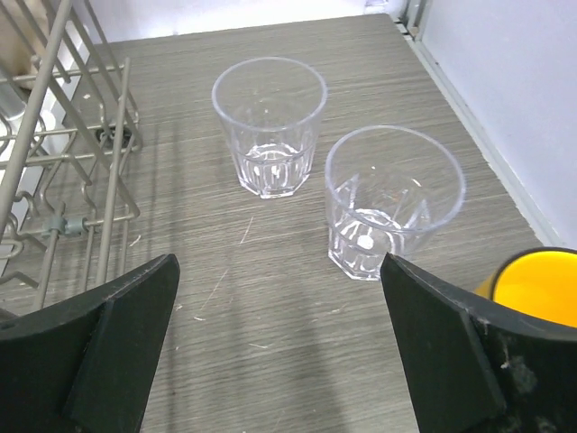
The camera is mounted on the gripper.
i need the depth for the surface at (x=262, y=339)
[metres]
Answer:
The distance from the camera to the surface at (x=262, y=339) is 0.246 m.
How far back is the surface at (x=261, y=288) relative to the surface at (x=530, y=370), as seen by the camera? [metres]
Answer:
Along the optical axis, the surface at (x=261, y=288) lies beyond the surface at (x=530, y=370) by 0.207 m.
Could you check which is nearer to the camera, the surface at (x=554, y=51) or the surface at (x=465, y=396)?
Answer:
Checking the surface at (x=554, y=51) against the surface at (x=465, y=396), the one with less depth is the surface at (x=465, y=396).
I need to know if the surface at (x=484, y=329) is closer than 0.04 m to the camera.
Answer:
No
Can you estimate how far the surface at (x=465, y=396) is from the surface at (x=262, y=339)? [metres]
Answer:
The distance from the surface at (x=262, y=339) to the surface at (x=465, y=396) is 0.178 m.
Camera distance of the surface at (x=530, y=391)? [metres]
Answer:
The range from the camera to the surface at (x=530, y=391) is 0.061 m.
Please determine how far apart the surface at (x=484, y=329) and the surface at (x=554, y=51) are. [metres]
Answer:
From the surface at (x=484, y=329) to the surface at (x=554, y=51) it is 0.354 m.
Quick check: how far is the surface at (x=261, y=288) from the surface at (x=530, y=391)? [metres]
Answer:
The straight-line distance between the surface at (x=261, y=288) and the surface at (x=530, y=391) is 0.216 m.
